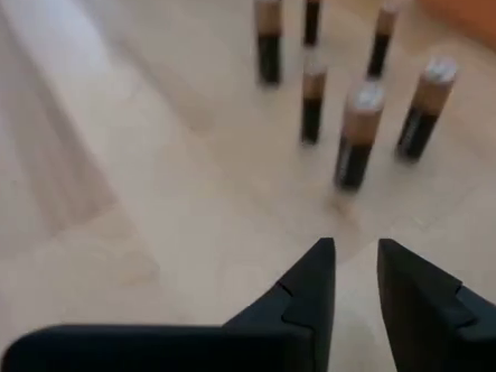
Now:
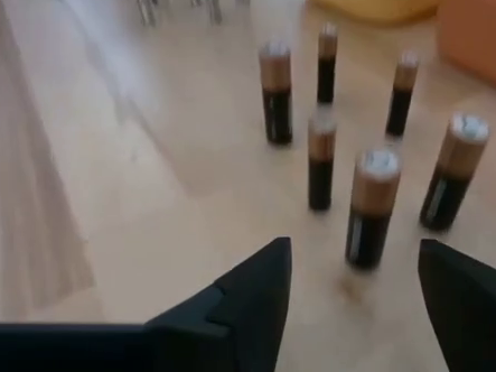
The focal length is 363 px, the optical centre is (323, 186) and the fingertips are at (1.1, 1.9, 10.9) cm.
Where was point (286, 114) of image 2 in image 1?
[277, 55]
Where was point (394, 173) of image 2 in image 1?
[379, 107]
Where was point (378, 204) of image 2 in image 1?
[364, 134]
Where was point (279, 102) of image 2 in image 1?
[272, 44]
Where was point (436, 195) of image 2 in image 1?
[410, 128]
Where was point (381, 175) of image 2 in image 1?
[368, 109]
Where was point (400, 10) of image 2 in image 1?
out of view
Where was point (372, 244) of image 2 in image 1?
[356, 169]
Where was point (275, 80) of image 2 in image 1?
[270, 23]
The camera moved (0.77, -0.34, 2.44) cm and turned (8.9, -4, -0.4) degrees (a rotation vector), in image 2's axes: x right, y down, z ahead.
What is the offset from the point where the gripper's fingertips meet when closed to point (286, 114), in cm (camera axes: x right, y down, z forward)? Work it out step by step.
Same point in image 1: (277, 55)
Lens distortion: small
Corrected for the turn = (277, 55) rotated by (-8.9, 4, 0.4) degrees = (305, 116)
Disparity in x = 305 − 286 = 19 px
Pixels from centre = 305 − 323 = -18 px
Depth = (focal length × move right − pixels from centre × move ahead) ÷ disparity = (363 × 0.77 − (-18) × 2.44) ÷ 19 = (279.51 − (-43.92)) ÷ 19 = 323.43 ÷ 19 = 17.0 cm
Right of the camera = (x − centre x) × depth ÷ focal length = (286 − 323) × 17.0 ÷ 363 = -1.7 cm
Down from the camera = (y − centre y) × depth ÷ focal length = (114 − 186) × 17.0 ÷ 363 = -3.4 cm
Offset = (right, down, depth) − fingertips = (-1.7, -3.4, 17.0) − (1.1, 1.9, 10.9) = (-2.8, -5.3, 6.1) cm
Would the fingertips close on that exact spot? no
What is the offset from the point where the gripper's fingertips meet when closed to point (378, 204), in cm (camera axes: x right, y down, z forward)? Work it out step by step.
Same point in image 1: (364, 134)
Lens distortion: small
Corrected for the turn = (364, 134) rotated by (-8.9, 4, 0.4) degrees = (390, 191)
Disparity in y = 191 − 204 = -13 px
Pixels from centre = 191 − 186 = 5 px
Depth = (focal length × move down − pixels from centre × move ahead) ÷ disparity = (363 × (-0.34) − 5 × 2.44) ÷ (-13) = (-123.42 − 12.2) ÷ (-13) = -135.62 ÷ (-13) = 10.4 cm
Right of the camera = (x − centre x) × depth ÷ focal length = (378 − 323) × 10.4 ÷ 363 = 1.6 cm
Down from the camera = (y − centre y) × depth ÷ focal length = (204 − 186) × 10.4 ÷ 363 = 0.5 cm
Offset = (right, down, depth) − fingertips = (1.6, 0.5, 10.4) − (1.1, 1.9, 10.9) = (0.5, -1.4, -0.5) cm
Would the fingertips close on that exact spot? maybe
